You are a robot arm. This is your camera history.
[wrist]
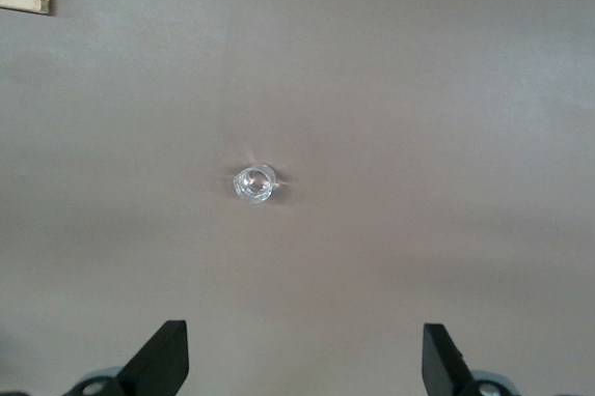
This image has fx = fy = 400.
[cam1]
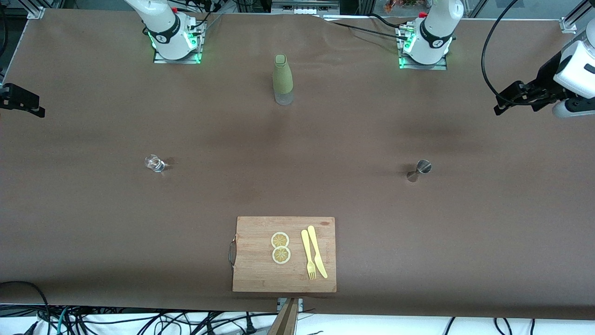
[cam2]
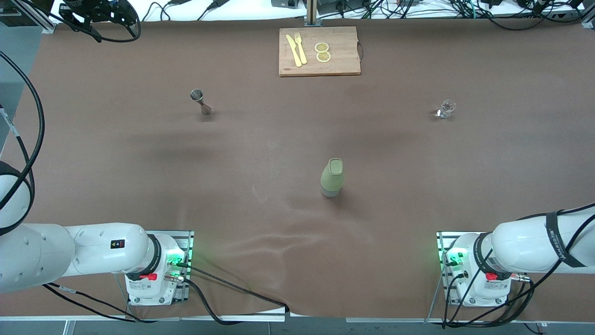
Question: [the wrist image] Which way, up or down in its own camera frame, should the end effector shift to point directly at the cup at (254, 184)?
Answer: up

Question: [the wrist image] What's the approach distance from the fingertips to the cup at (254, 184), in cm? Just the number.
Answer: 43

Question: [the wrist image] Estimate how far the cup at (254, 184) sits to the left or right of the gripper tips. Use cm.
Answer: 10 to the left

